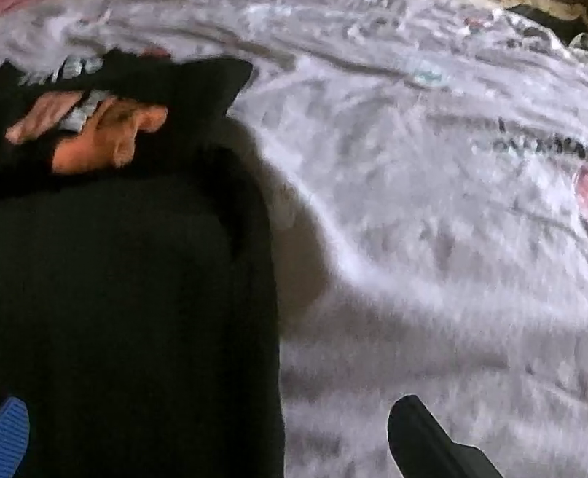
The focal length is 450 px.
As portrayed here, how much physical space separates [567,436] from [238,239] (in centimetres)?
18.4

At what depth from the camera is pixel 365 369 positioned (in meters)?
0.175

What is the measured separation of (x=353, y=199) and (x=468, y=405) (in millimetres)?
135

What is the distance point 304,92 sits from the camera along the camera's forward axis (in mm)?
374

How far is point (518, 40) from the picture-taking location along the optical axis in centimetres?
55.9

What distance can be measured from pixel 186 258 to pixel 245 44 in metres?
0.335

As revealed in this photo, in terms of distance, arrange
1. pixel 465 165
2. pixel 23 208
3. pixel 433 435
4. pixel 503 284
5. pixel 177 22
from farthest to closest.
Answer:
pixel 177 22 → pixel 465 165 → pixel 23 208 → pixel 503 284 → pixel 433 435

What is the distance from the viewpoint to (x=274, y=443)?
148mm

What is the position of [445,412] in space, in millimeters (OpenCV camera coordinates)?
(65, 69, 168)

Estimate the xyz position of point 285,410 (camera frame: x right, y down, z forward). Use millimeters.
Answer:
(-2, 67, 168)

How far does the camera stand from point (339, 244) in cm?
20.8

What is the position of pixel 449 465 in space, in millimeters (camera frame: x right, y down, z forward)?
(34, 45, 80)

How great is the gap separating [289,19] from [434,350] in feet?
1.649

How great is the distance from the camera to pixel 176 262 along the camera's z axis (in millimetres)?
203

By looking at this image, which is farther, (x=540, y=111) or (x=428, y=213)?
(x=540, y=111)

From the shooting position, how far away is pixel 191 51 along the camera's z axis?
45.7 cm

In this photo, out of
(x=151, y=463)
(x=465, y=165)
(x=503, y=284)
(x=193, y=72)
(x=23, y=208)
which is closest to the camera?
(x=151, y=463)

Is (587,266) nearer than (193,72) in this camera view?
Yes

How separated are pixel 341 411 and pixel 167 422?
0.224 feet

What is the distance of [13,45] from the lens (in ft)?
1.646

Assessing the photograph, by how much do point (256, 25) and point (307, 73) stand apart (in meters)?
0.170

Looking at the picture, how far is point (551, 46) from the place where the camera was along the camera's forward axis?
1.748ft

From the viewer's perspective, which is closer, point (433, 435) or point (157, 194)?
point (433, 435)
